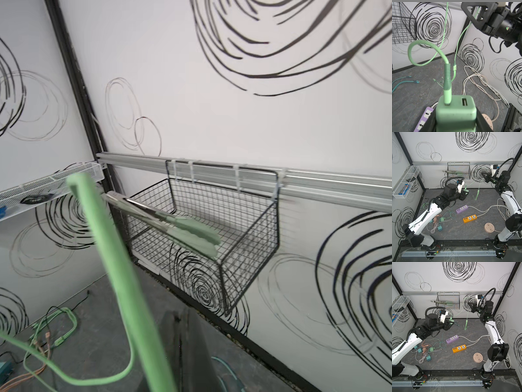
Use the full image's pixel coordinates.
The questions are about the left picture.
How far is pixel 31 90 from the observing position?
2.054 ft

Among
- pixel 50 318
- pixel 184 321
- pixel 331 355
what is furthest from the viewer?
pixel 50 318

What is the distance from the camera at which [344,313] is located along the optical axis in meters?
0.392

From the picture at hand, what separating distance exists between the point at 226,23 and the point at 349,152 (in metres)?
0.245

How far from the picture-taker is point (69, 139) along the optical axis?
0.726 metres

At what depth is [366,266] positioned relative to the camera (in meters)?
0.342

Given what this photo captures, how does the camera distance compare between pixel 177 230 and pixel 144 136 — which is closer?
pixel 177 230

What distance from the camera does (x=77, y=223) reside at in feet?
2.616

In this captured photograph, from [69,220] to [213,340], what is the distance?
611 mm

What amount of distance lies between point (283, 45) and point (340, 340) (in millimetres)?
464

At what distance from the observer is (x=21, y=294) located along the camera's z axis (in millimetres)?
695

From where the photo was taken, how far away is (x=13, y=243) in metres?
0.657

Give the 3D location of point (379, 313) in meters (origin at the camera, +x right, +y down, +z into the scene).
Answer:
(0.272, 0.164, 0.354)

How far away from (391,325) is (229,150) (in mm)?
348

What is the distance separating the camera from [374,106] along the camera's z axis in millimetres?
261

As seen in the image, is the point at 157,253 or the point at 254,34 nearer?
the point at 254,34

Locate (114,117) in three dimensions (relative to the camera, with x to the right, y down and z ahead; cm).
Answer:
(-26.2, -23.3, 67.3)

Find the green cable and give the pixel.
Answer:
(109,258)
